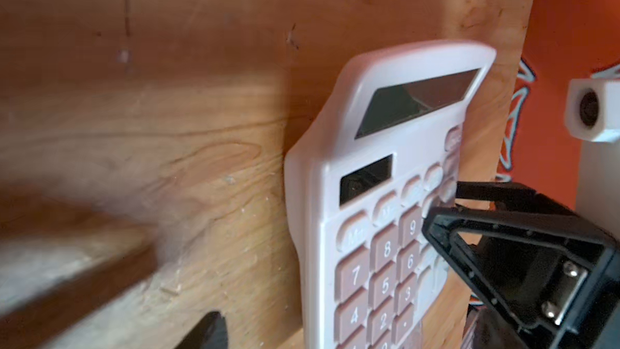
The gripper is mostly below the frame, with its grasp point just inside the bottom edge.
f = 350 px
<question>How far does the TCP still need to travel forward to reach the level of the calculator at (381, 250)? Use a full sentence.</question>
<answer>Only counting the approach direction, the calculator at (381, 250) is forward of the fingertip plane by 1.9 inches.</answer>
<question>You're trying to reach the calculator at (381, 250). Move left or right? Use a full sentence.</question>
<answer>To line up with the calculator at (381, 250), the gripper must shift right.</answer>
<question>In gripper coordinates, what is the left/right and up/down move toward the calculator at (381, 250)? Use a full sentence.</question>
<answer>In the end effector's frame, pointing the fingers straight at the calculator at (381, 250) calls for a shift of 0.6 inches to the right and 0.8 inches down.</answer>
